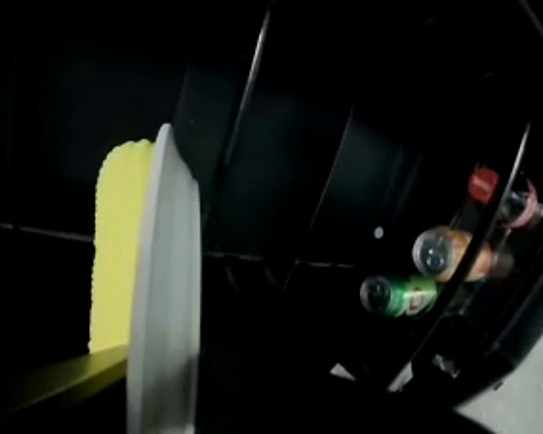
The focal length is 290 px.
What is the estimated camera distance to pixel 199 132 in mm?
343

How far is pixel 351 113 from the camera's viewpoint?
39.5 centimetres

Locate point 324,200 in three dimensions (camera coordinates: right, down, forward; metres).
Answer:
(0.085, -0.026, 0.474)

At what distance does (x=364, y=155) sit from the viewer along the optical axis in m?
0.471

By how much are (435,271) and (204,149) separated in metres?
0.321

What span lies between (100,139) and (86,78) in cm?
7.6

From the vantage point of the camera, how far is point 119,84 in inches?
11.18

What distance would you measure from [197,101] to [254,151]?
0.100m

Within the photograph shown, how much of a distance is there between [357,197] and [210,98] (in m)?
0.295

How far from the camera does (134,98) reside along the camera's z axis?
29.8 cm

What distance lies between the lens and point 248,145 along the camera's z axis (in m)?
0.376

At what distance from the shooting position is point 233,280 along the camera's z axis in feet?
1.294

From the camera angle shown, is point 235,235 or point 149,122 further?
point 235,235

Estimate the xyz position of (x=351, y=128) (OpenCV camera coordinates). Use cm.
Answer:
(12.4, -13.2, 43.8)

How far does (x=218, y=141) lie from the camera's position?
0.356m

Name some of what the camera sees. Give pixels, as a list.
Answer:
- plate (162, 315)
- corn (120, 246)
